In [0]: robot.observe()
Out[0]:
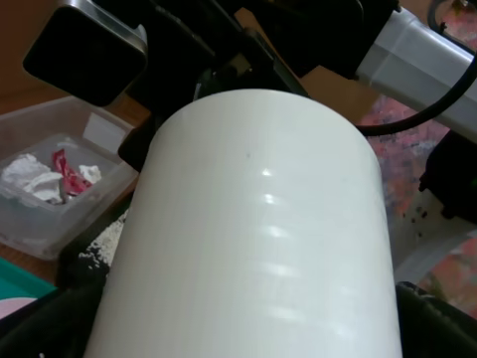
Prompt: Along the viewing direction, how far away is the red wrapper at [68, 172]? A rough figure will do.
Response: Approximately 59 centimetres

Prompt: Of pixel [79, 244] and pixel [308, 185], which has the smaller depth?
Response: Pixel [308, 185]

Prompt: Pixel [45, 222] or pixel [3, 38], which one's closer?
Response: Pixel [45, 222]

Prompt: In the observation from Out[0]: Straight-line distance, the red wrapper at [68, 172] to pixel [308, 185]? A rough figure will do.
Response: Approximately 60 centimetres

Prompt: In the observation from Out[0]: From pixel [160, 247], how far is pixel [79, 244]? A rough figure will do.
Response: Approximately 49 centimetres

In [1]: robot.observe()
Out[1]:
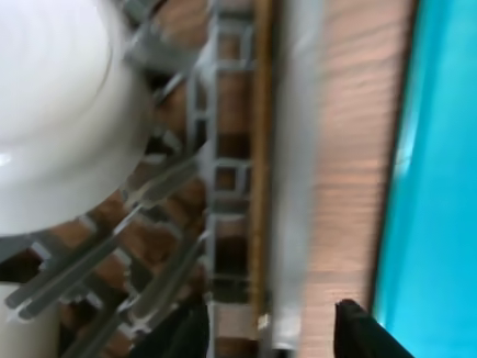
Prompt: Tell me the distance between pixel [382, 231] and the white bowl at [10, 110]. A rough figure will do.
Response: Approximately 20 centimetres

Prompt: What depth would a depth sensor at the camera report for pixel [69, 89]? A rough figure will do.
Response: Approximately 13 centimetres

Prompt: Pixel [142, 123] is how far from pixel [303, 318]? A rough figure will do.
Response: Approximately 17 centimetres

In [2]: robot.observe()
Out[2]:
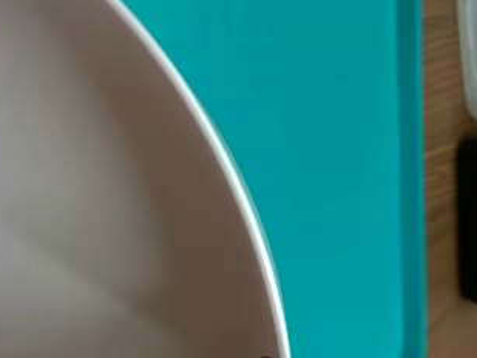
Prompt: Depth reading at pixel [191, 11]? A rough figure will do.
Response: Approximately 31 centimetres

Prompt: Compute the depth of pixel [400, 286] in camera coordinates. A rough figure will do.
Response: Approximately 43 centimetres

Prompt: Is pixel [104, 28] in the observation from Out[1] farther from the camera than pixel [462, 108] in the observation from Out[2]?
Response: No

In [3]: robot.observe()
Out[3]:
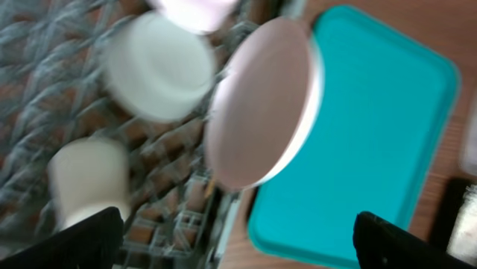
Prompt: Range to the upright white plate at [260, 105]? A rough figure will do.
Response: Approximately 26 centimetres

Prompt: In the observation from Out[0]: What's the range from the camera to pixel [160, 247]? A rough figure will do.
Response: Approximately 7 centimetres

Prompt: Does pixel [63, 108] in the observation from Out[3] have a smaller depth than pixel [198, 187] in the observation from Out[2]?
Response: No

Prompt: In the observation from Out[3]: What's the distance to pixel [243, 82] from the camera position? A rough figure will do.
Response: Approximately 31 centimetres

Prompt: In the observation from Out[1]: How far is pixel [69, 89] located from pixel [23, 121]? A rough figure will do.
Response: Approximately 2 centimetres

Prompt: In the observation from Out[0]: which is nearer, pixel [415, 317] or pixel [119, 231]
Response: Pixel [415, 317]

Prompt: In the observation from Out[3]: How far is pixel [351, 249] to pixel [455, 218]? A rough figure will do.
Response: Approximately 21 centimetres

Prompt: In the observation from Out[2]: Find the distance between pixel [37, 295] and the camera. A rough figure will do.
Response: Approximately 12 centimetres

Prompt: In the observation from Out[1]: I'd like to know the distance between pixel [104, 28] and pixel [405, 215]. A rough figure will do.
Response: Approximately 19 centimetres

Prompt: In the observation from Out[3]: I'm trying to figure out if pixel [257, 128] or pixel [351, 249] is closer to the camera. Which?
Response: Pixel [257, 128]

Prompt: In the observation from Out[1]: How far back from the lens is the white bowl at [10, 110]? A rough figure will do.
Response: Approximately 12 centimetres

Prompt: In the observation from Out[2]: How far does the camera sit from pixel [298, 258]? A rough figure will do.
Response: Approximately 36 centimetres

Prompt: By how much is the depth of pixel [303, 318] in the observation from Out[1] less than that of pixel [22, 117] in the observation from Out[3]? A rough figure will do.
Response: 6 centimetres

